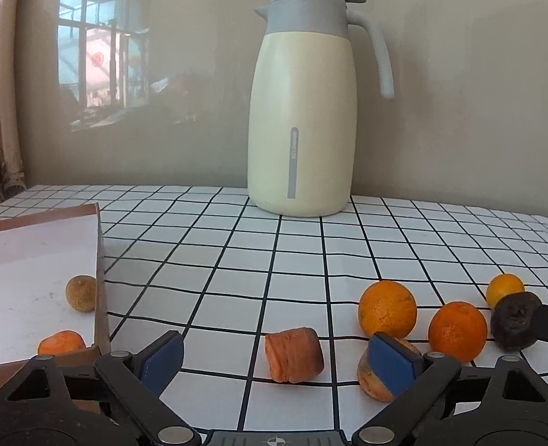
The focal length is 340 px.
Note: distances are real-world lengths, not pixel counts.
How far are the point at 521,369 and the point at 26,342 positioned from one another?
26.1cm

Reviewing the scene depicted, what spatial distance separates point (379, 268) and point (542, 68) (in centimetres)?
49.3

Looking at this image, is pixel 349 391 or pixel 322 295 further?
pixel 322 295

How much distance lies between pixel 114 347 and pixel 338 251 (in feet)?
0.713

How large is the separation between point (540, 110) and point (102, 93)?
74.8 centimetres

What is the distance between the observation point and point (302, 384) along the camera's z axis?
0.171 m

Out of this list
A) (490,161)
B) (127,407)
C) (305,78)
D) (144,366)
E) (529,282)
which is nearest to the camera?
(127,407)

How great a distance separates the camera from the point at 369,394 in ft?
0.524

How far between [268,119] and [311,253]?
0.159m

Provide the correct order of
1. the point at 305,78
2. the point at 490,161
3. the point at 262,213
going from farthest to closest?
the point at 490,161 → the point at 262,213 → the point at 305,78

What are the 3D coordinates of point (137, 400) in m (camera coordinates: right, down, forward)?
(-0.032, 0.041, 0.068)

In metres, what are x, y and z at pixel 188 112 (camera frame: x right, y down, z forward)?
(-0.133, -0.175, 0.507)

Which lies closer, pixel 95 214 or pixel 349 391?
pixel 349 391

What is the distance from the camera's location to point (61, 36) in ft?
1.541

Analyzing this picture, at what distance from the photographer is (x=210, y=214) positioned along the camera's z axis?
1.320 ft

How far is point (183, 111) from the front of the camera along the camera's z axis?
507mm

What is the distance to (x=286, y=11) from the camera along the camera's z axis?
13.11 inches

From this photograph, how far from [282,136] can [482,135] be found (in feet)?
1.122

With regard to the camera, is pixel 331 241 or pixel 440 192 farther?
pixel 440 192

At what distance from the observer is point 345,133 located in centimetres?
38.3

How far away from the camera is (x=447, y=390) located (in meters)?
0.074

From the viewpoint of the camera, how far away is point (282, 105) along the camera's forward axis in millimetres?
360

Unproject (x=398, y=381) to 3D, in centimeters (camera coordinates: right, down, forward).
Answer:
(4.2, 5.2, 10.0)
